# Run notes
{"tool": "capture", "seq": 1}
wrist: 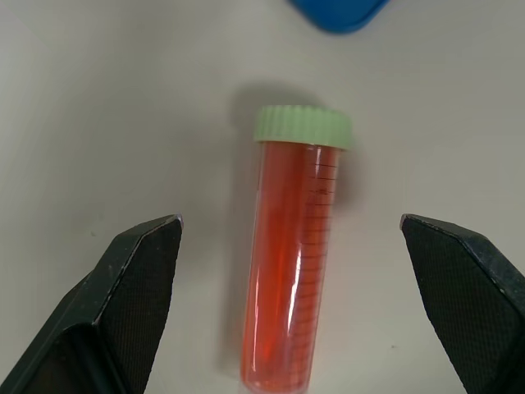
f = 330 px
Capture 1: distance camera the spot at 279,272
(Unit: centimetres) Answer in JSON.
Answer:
{"answer_cm": 11.8}
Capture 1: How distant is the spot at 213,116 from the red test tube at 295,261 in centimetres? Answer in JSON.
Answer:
{"answer_cm": 6.8}
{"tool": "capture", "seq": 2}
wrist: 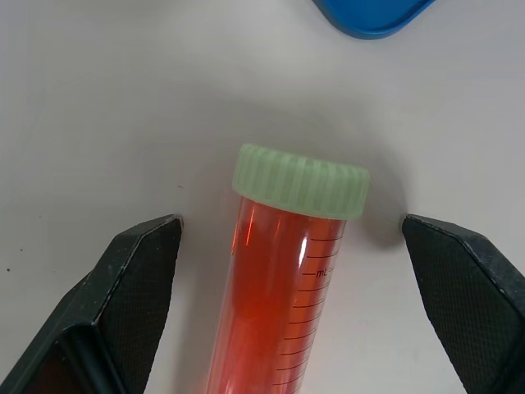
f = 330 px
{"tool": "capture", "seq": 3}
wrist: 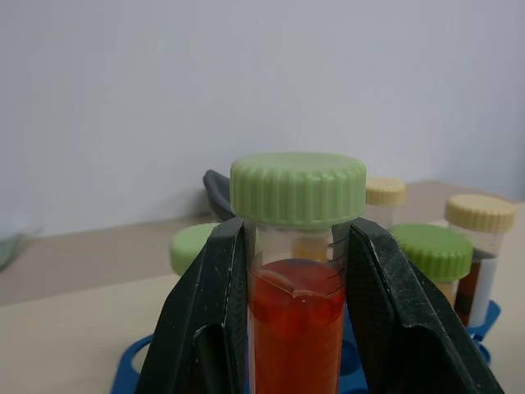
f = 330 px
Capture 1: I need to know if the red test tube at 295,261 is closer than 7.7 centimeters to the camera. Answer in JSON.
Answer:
{"answer": false}
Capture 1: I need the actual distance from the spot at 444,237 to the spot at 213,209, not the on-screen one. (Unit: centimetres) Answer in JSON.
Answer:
{"answer_cm": 8.7}
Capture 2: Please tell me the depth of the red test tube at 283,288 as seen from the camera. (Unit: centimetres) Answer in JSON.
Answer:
{"answer_cm": 8.4}
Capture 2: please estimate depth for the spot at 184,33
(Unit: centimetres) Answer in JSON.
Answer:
{"answer_cm": 9.4}
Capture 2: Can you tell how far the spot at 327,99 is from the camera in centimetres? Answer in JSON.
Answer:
{"answer_cm": 9.9}
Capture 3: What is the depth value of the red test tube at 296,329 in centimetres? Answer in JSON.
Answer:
{"answer_cm": 8.5}
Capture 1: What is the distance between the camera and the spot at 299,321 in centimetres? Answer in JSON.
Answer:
{"answer_cm": 12.0}
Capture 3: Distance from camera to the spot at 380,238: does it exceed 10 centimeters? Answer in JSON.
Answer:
{"answer": false}
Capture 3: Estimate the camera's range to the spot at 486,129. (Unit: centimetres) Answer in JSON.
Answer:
{"answer_cm": 82.1}
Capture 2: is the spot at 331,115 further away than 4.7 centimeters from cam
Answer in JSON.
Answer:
{"answer": true}
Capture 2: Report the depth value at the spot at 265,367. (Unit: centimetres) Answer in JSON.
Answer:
{"answer_cm": 8.8}
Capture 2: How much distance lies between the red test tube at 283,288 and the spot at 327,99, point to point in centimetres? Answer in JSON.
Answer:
{"answer_cm": 5.7}
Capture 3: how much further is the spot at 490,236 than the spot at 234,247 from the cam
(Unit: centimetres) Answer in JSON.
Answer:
{"answer_cm": 9.8}
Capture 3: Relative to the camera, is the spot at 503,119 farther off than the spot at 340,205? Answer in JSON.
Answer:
{"answer": true}
